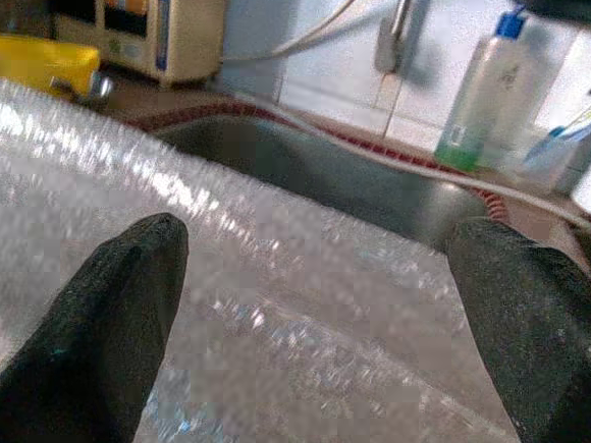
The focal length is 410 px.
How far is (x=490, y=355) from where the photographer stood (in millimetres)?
84

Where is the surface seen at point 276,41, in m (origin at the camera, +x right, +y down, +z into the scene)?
(-0.032, -0.297, 0.667)

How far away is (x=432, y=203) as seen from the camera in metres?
0.565

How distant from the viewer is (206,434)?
141 millimetres

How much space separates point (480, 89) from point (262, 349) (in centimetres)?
50.1

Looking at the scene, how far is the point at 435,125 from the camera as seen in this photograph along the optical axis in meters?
0.627

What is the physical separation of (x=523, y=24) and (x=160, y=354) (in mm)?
583

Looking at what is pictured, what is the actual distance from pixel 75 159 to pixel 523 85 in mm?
546

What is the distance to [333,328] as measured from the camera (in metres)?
0.178

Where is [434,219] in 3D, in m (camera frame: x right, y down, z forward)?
(0.191, -0.003, 0.569)

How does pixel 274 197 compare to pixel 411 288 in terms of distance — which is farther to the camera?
pixel 274 197

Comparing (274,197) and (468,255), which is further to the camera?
(274,197)

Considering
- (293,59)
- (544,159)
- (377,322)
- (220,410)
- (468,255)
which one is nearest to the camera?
(468,255)

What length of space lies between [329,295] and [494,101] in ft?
1.508

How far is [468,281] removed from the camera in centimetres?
9.4

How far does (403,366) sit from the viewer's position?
0.168 metres

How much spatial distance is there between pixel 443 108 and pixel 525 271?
596 mm

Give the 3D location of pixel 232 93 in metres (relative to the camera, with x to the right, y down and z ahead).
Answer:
(-0.104, -0.211, 0.665)

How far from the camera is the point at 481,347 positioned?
8.8 cm

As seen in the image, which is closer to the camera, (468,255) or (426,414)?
(468,255)

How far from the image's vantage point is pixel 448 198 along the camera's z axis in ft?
1.802

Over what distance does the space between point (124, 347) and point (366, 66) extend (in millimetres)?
637

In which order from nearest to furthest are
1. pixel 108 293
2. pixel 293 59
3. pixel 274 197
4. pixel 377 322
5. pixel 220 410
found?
pixel 108 293, pixel 220 410, pixel 377 322, pixel 274 197, pixel 293 59
